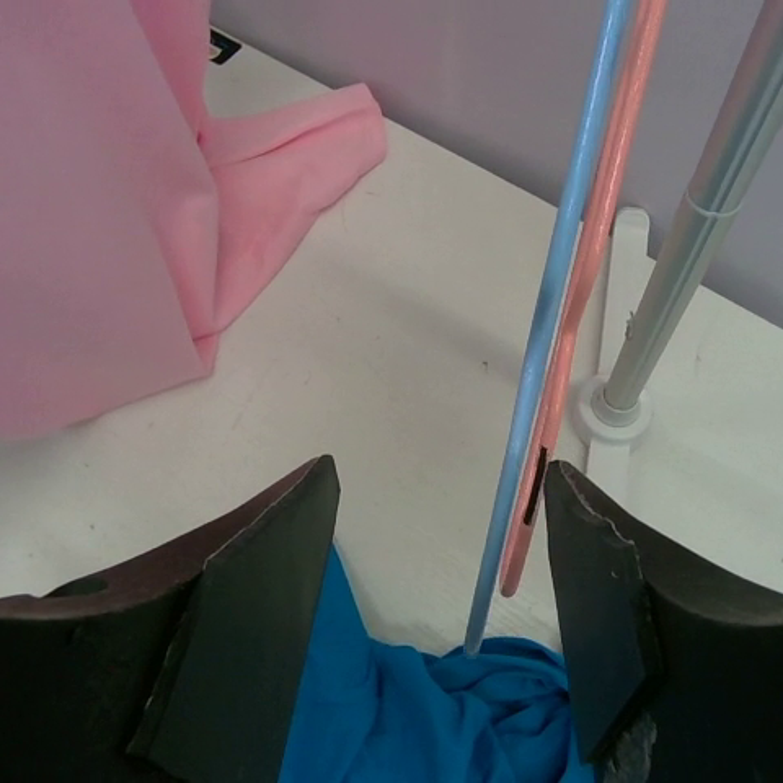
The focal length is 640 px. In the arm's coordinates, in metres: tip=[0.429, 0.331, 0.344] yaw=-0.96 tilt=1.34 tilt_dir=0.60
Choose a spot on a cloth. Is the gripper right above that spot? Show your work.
Cloth: at (385, 713)
Where the gripper would land: (443, 628)
Offset right in the image ~ -0.032 m
Offset up in the image ~ -0.052 m
Image right, in the arm's axes = (cos(yaw), sin(yaw)) = (cos(-0.96), sin(-0.96)) = (0.574, -0.819)
Image up, in the arm's axes = (-sin(yaw), cos(yaw)) = (0.819, 0.574)
Move = offset right * image right + offset up * image up = -0.032 * (0.574, -0.819) + (-0.052) * (0.819, 0.574) = (-0.061, -0.004) m
New position = tip + move = (0.429, 0.331) + (-0.061, -0.004) = (0.368, 0.327) m
Distance to move = sqrt((-0.061)**2 + (-0.004)**2) = 0.061 m
Lined up (within 0.02 m)? 0.061 >= 0.02, so no
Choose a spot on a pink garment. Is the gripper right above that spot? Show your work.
Pink garment: at (119, 221)
Where the gripper would land: (443, 628)
Offset right in the image ~ -0.199 m
Offset up in the image ~ 0.214 m
Image right, in the arm's axes = (cos(yaw), sin(yaw)) = (cos(-0.96), sin(-0.96)) = (0.574, -0.819)
Image up, in the arm's axes = (-sin(yaw), cos(yaw)) = (0.819, 0.574)
Move = offset right * image right + offset up * image up = -0.199 * (0.574, -0.819) + 0.214 * (0.819, 0.574) = (0.061, 0.286) m
New position = tip + move = (0.429, 0.331) + (0.061, 0.286) = (0.490, 0.617) m
Distance to move = sqrt(0.061**2 + 0.286**2) = 0.292 m
Lined up (within 0.02 m)? 0.292 >= 0.02, so no
